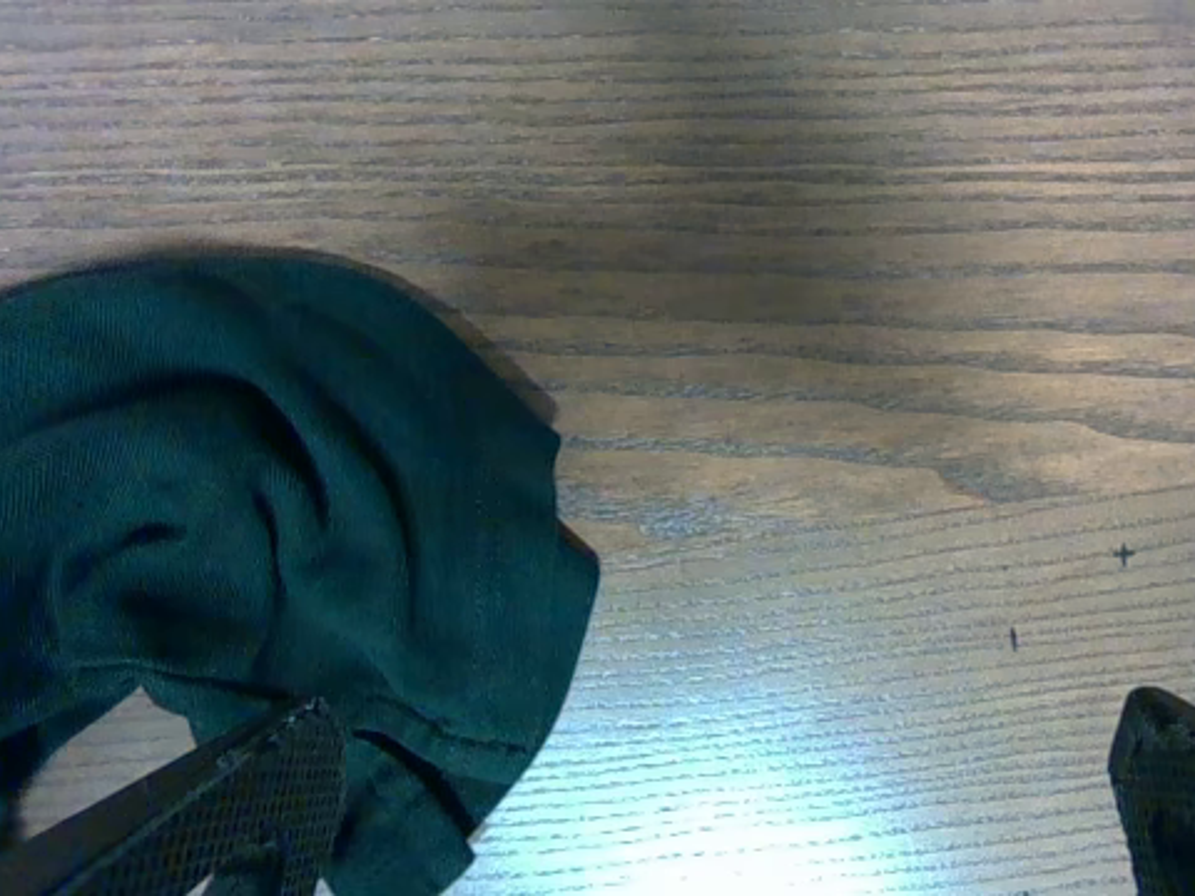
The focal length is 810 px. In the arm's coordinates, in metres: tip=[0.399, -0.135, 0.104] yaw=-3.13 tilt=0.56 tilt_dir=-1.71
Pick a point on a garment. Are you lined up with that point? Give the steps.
Garment: at (232, 469)
Going straight down, the gripper lands at: (663, 625)
Gap right in the picture ≈ -0.095 m
Gap up in the picture ≈ 0.036 m
Picture right, in the arm's axes = (cos(yaw), sin(yaw)) = (cos(-3.13), sin(-3.13)) = (-1.000, -0.012)
Picture up, in the arm's axes = (-sin(yaw), cos(yaw)) = (0.012, -1.000)
Move = gap right × picture right + gap up × picture up = -0.095 × (-1.000, -0.012) + 0.036 × (0.012, -1.000) = (0.095, -0.035) m
New position = tip + move = (0.399, -0.135) + (0.095, -0.035) = (0.494, -0.170) m
Length of the move = √(0.095² + (-0.035)²) = 0.101 m
Lined up (within 0.02 m)? 0.101 ≥ 0.02, so no
